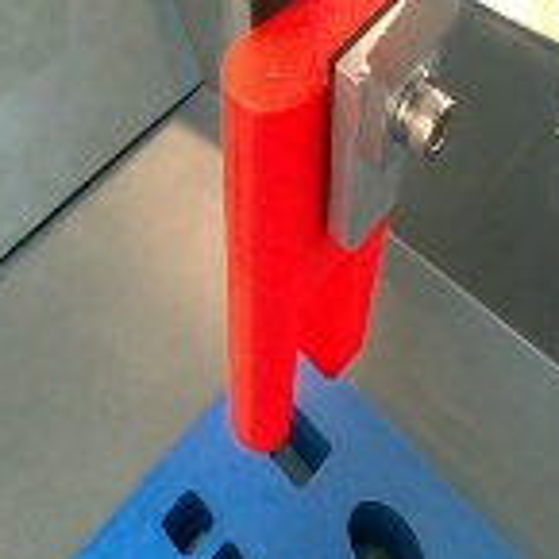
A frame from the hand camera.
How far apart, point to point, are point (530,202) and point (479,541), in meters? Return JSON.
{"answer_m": 0.174}
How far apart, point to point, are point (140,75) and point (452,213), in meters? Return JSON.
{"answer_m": 0.295}
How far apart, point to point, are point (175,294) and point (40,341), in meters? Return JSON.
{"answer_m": 0.104}
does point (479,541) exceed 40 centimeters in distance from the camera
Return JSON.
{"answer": false}
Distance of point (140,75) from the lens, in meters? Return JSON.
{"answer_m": 0.552}
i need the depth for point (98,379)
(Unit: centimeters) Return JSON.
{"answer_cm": 43.5}
